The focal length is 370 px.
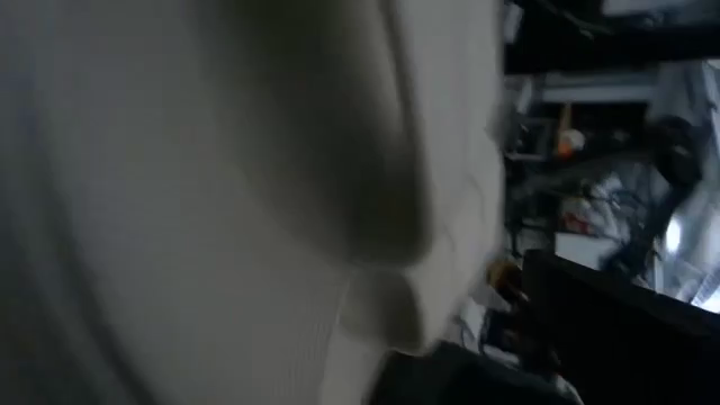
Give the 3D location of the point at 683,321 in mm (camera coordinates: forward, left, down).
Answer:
(63, -56, 20)

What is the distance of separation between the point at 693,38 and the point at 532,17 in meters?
0.187

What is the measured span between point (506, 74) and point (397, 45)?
0.546 metres

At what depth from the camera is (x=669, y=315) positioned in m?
0.065

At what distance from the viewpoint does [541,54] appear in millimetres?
524

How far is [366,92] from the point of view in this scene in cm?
9.6

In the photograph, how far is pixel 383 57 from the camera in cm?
9.2

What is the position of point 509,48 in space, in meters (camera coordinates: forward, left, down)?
(0.545, -0.220, -0.236)

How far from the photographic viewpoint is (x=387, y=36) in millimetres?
90

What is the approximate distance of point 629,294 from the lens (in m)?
0.074

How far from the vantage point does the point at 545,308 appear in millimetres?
95

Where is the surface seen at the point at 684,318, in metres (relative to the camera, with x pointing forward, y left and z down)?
(0.064, -0.057, 0.020)

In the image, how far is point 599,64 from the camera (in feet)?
1.619

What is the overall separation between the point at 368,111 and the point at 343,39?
0.019 metres

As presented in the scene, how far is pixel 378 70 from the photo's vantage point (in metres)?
0.093

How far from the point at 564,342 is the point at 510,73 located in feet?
1.832
